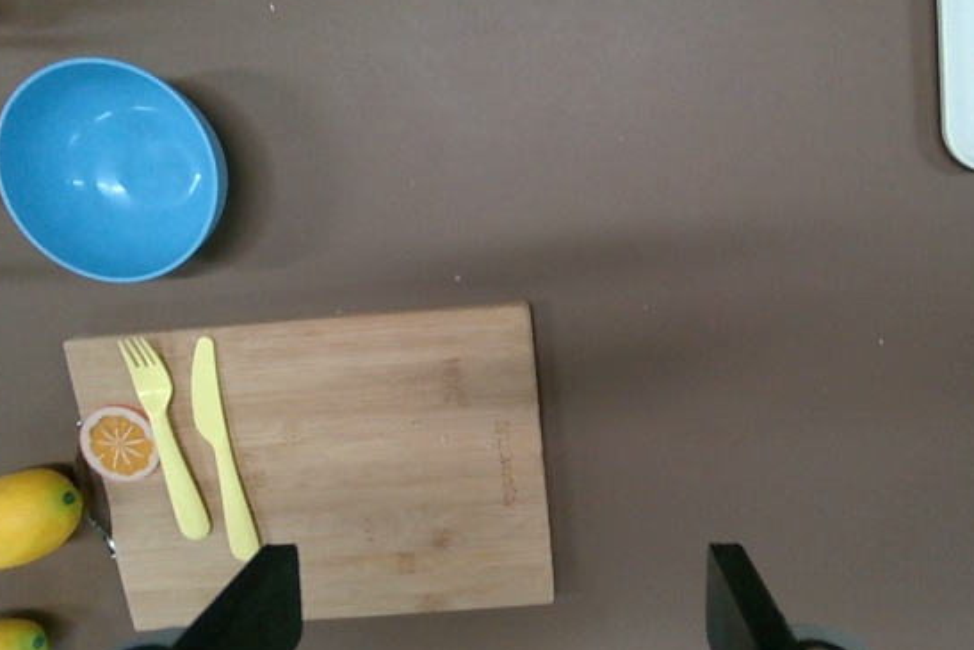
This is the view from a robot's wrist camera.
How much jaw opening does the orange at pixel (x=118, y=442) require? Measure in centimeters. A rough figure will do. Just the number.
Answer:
5
